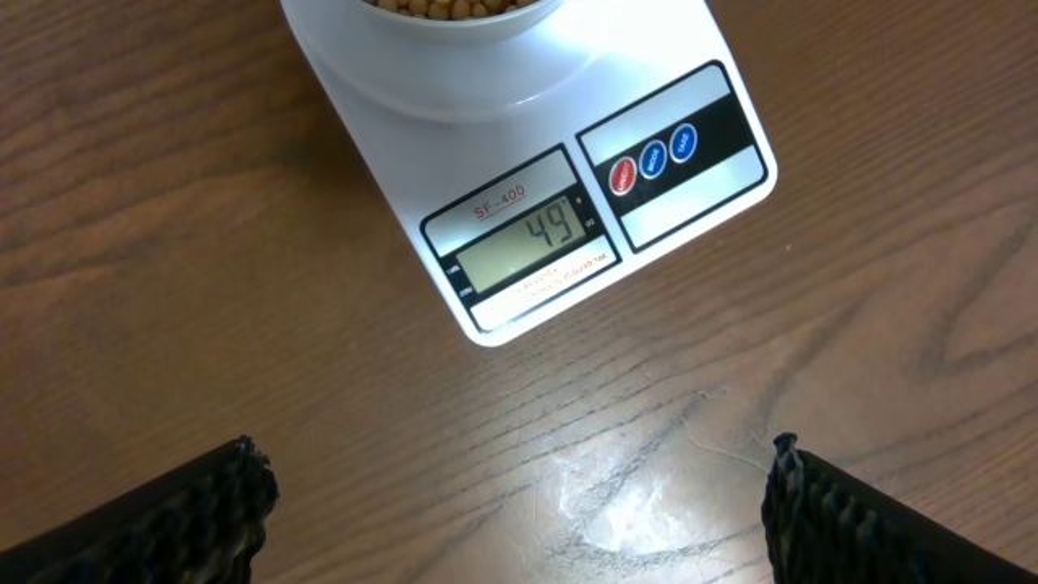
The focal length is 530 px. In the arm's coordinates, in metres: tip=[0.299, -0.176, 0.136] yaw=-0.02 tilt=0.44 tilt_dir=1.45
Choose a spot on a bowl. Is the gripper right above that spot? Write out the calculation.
Bowl: at (467, 28)
Going straight down, the gripper lands at: (505, 360)
Offset right in the image: about -0.014 m
Offset up in the image: about 0.117 m
Image right, in the arm's axes = (cos(yaw), sin(yaw)) = (cos(-0.02), sin(-0.02)) = (1.000, -0.020)
Image up, in the arm's axes = (-sin(yaw), cos(yaw)) = (0.020, 1.000)
Move = offset right * image right + offset up * image up = -0.014 * (1.000, -0.020) + 0.117 * (0.020, 1.000) = (-0.012, 0.117) m
Goal = tip + move = (0.299, -0.176) + (-0.012, 0.117) = (0.287, -0.059) m
Distance to move = sqrt((-0.012)^2 + 0.117^2) = 0.118 m
Lined up (within 0.02 m)? 0.118 >= 0.02, so no
